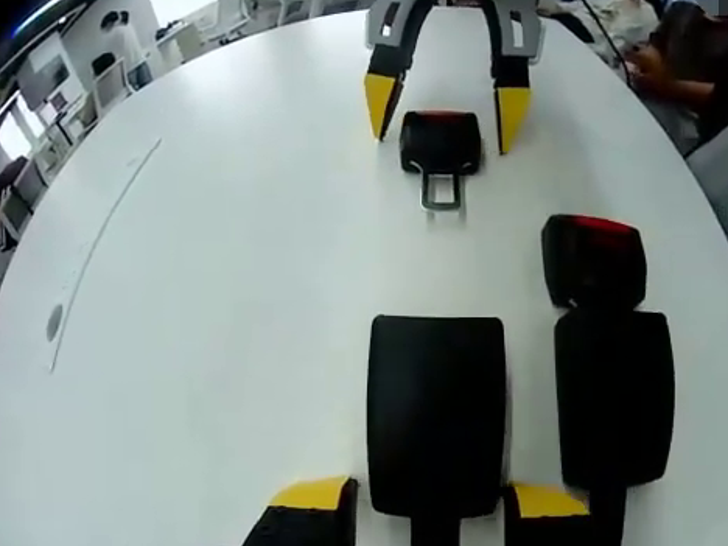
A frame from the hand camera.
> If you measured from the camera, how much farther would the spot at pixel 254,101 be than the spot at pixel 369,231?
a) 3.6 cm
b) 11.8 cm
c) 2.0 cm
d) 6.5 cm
b
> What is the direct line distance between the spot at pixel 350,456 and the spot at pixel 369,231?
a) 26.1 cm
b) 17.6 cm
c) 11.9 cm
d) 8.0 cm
c
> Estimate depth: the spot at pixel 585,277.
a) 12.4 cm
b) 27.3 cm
a
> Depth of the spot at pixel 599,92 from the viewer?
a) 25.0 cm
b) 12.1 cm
a
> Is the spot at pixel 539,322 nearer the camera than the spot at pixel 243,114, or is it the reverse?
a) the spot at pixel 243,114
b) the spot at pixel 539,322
b
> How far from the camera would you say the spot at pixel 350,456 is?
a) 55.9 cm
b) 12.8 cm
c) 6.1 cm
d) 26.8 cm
b
